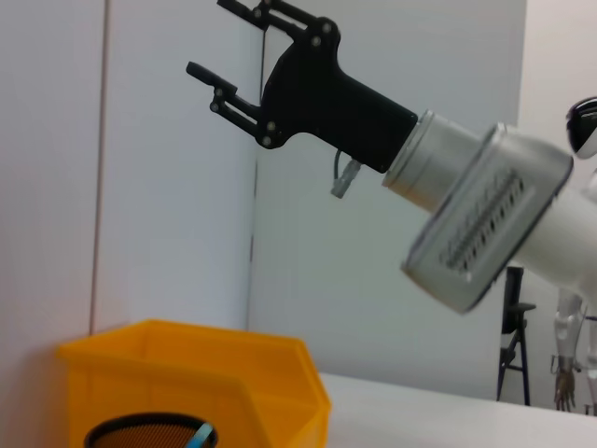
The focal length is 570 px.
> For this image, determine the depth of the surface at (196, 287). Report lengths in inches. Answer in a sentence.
Measured from the camera, the surface at (196, 287) is 31.4 in away.
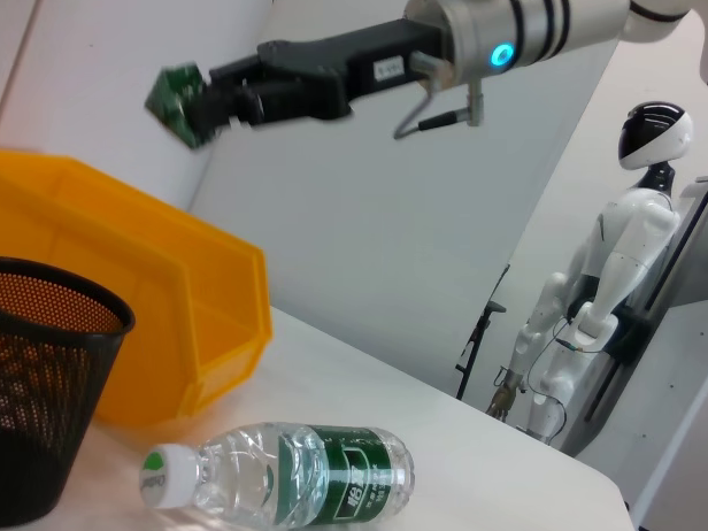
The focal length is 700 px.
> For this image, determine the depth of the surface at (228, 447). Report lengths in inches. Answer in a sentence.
Measured from the camera, the surface at (228, 447) is 15.2 in away.
